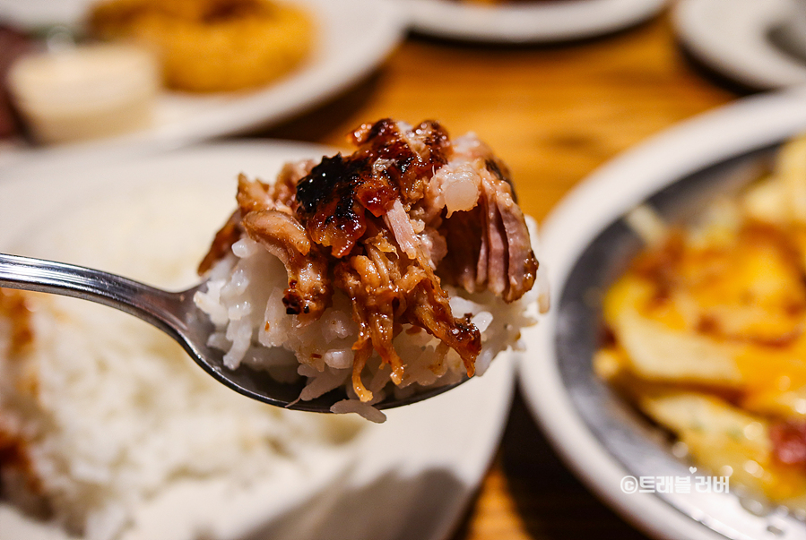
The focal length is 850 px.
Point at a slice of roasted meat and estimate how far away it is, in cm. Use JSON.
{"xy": [391, 235], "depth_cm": 15.3}
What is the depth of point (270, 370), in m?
0.175
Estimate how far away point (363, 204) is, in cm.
15.1
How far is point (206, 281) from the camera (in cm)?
17.9
